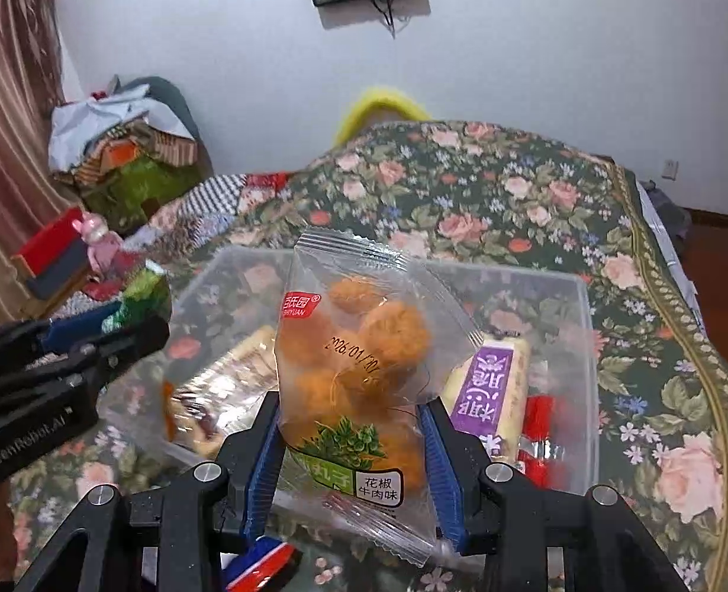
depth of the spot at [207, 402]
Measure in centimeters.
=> I'd estimate 15.9 centimeters.
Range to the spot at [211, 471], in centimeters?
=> Close to 7.2 centimeters.
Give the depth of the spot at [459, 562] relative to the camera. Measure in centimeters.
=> Roughly 14.3 centimeters from the viewpoint.
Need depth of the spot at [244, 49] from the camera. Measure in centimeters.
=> Roughly 122.3 centimeters from the viewpoint.
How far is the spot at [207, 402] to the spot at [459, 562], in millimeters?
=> Straight line: 149 millimeters.
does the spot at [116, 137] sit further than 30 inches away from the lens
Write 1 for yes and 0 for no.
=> 1
